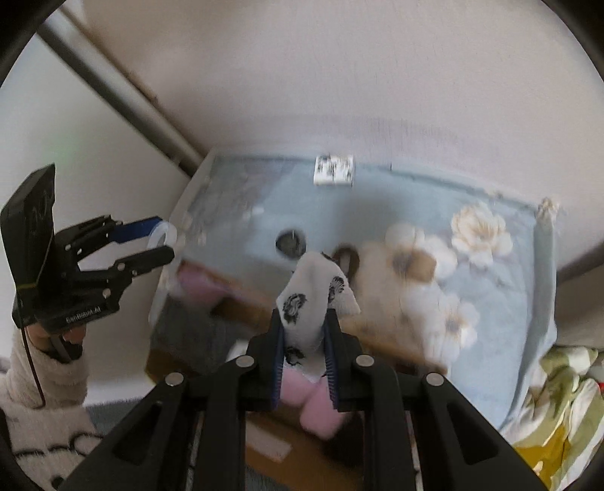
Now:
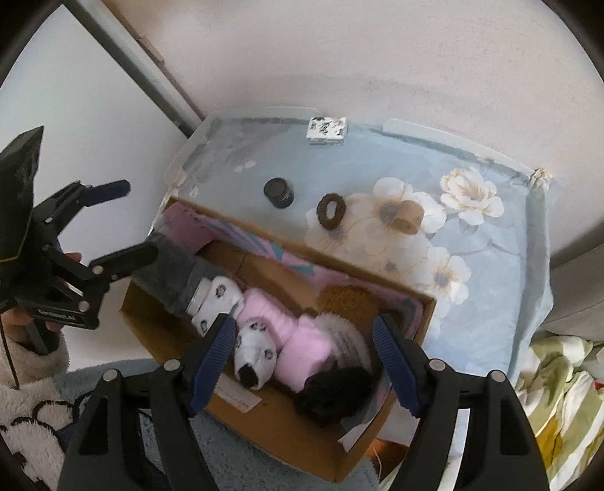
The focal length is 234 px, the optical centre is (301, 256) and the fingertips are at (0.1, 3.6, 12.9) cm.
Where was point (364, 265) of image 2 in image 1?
[380, 319]
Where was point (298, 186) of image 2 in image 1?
[309, 236]
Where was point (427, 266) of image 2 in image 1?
[438, 314]
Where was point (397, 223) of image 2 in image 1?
[410, 273]
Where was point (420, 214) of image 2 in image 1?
[433, 266]
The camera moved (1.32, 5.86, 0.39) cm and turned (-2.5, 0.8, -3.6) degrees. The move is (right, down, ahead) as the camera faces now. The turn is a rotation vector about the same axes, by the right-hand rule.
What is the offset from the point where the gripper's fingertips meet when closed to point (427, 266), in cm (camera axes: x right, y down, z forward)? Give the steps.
In image 1: (438, 314)
Lens distortion: too large to triangulate
Depth by eye ≈ 24.4 cm
Right of the camera ≈ 14.6 cm
Down from the camera ≈ 1.2 cm
From the fingertips = (right, down, depth) − fingertips = (14.6, 1.2, 24.4) − (0.1, 3.6, 12.9) = (14.5, -2.4, 11.5) cm
Would the fingertips close on that exact spot? no
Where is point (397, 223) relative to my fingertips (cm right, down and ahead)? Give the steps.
In image 1: (410, 273)
Lens distortion: too large to triangulate
Depth by eye ≈ 25.8 cm
Right of the camera ≈ 11.3 cm
Down from the camera ≈ -3.9 cm
From the fingertips = (right, down, depth) − fingertips = (11.3, -3.9, 25.8) − (0.1, 3.6, 12.9) = (11.2, -7.5, 12.9) cm
Would the fingertips close on that exact spot? no
